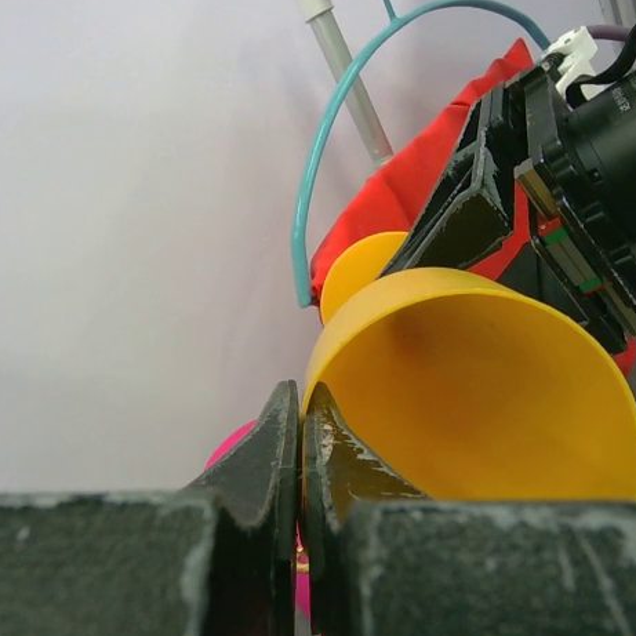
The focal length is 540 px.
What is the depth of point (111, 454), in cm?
55.2
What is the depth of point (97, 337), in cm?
52.0
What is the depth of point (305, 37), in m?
0.52
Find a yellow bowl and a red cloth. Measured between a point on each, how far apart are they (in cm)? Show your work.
Yellow bowl: pixel (483, 393), depth ≈ 17.1 cm
Red cloth: pixel (391, 200), depth ≈ 39.0 cm
Offset across the image ≈ 11.1 cm
Depth offset = 39.0 - 17.1 = 21.9 cm
Distance = √(offset across the image² + depth offset²) = √(11.1² + 21.9²) = 24.6 cm
